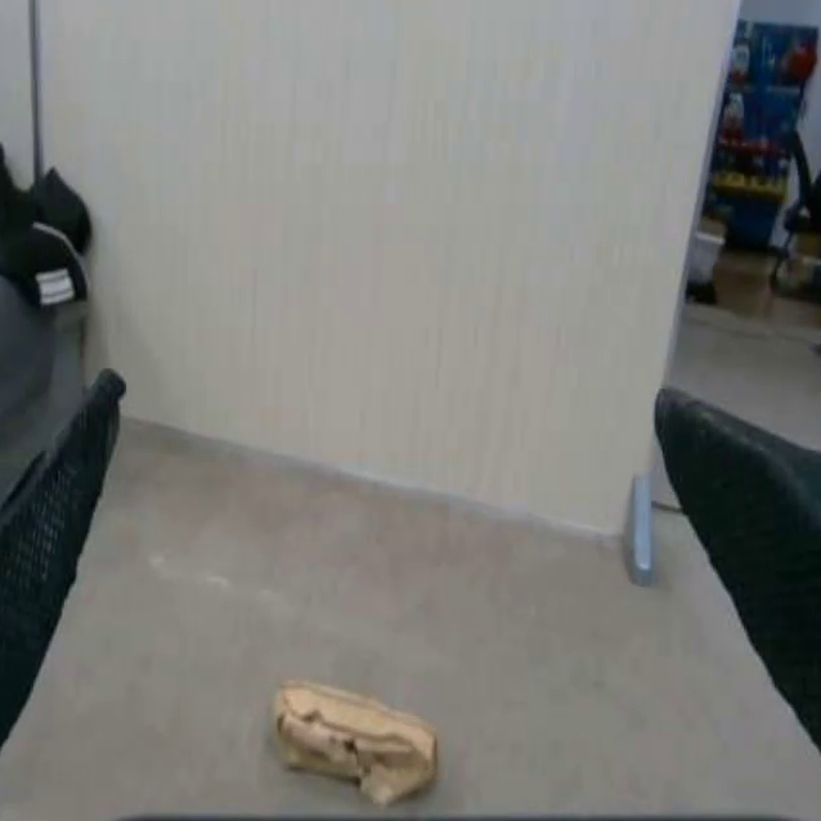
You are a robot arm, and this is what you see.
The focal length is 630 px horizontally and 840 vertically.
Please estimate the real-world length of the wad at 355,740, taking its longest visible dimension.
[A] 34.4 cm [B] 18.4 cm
B
